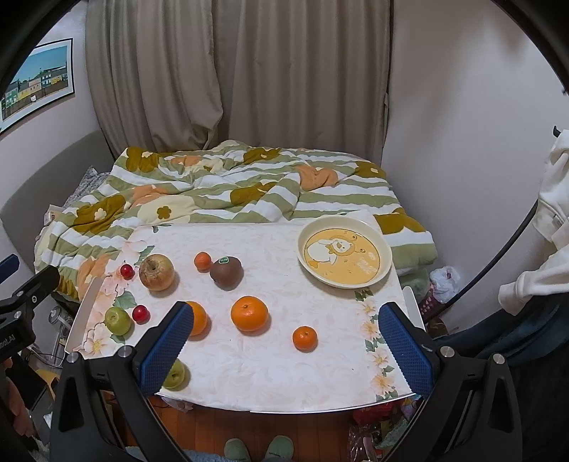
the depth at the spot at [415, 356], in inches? Roughly 2.7 inches.
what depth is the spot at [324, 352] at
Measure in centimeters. Roughly 30.6 centimeters.
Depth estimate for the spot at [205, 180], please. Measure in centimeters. Roughly 100.1 centimeters.
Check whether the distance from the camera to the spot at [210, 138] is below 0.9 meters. No.
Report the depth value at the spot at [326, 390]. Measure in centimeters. Roughly 25.9 centimeters.
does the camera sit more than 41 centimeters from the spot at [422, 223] Yes.
